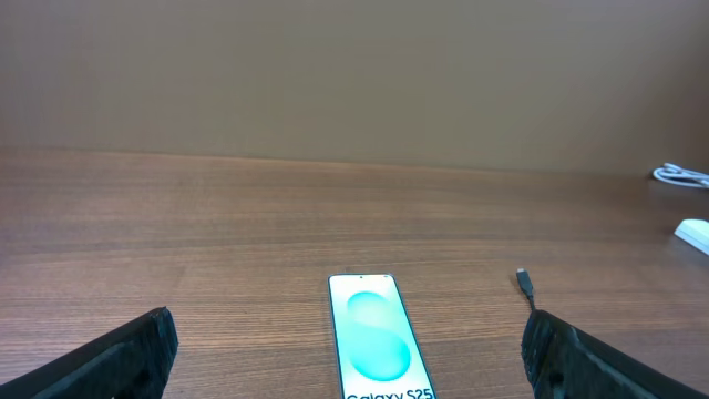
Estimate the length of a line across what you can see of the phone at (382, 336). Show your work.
Physical size: about 6.9 cm
Endpoints: (336, 342), (413, 333)
Apparent size = sqrt((413 - 336)^2 + (342 - 333)^2) = 78 px
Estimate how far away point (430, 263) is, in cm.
41.5
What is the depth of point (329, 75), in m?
0.562
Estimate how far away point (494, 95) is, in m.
0.623
